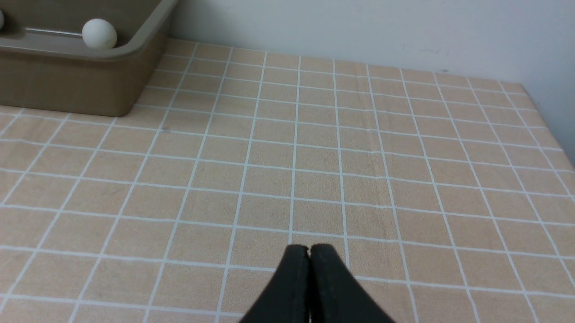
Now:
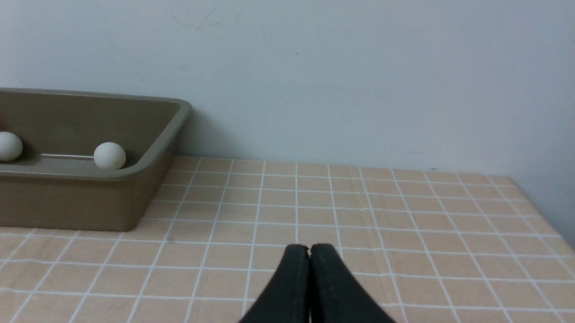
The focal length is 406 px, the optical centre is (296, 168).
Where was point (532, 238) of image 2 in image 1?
[534, 151]
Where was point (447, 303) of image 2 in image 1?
[439, 209]
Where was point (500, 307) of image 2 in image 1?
[490, 216]
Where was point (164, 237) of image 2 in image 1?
[159, 126]
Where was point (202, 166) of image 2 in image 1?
[198, 52]
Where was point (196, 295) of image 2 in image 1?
[192, 185]
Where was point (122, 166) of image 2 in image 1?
[113, 46]
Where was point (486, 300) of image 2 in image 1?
[478, 208]
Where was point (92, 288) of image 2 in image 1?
[86, 172]
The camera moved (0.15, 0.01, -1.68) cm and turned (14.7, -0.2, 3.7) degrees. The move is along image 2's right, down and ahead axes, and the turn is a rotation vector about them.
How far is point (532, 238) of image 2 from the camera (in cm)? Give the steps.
In image 1: (534, 151)
Lens distortion: small
With the camera's turn undone = (534, 151) rotated by (-14.7, 0.2, -3.7) degrees = (542, 241)
Disparity in x = 542 - 532 = 10 px
Pixels from centre = 542 - 296 = 246 px
Depth = (focal length * move right - pixels from centre * move ahead) / disparity = (406 * 0.15 - 246 * (-1.68)) / 10 = (60.9 - (-413.28)) / 10 = 474.18 / 10 = 47.4 cm
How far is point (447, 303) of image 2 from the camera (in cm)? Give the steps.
In image 1: (439, 209)
Lens distortion: small
With the camera's turn undone = (439, 209) rotated by (-14.7, 0.2, -3.7) degrees = (455, 309)
Disparity in x = 455 - 447 = 8 px, too small to triangulate
Depth ≈ 37.4 cm
